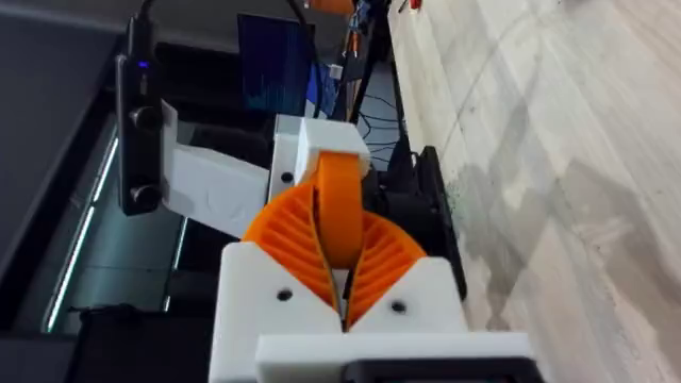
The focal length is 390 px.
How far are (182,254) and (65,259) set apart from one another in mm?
661

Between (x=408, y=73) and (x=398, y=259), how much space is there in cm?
54.2

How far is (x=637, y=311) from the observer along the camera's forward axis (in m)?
0.205

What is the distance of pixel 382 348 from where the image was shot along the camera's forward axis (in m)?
0.106

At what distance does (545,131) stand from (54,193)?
2.580m

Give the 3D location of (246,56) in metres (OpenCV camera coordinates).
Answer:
(-0.459, -0.602, 1.809)

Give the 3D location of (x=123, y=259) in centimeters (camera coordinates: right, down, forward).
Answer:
(-145.3, 48.0, 255.7)

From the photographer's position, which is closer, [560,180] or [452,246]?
[560,180]

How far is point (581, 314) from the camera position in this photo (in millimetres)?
240

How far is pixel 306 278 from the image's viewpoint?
0.494ft

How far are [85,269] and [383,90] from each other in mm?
2224

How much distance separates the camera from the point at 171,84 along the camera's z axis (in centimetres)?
279.2

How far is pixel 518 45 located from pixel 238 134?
0.853ft

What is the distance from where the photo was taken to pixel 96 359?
4.631 ft

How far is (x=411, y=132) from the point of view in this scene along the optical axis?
596 mm

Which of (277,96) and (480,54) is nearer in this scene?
(480,54)

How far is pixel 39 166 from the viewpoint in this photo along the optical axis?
214.1cm

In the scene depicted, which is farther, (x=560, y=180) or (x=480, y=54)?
(x=480, y=54)

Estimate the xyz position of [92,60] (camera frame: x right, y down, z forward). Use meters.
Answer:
(-1.660, -0.829, 2.551)

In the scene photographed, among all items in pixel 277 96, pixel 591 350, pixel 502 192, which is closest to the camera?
pixel 591 350

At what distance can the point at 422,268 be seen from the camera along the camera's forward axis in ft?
0.514

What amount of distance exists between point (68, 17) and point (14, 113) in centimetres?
79.1

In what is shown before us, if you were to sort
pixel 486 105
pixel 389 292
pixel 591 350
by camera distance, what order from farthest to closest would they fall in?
1. pixel 486 105
2. pixel 591 350
3. pixel 389 292
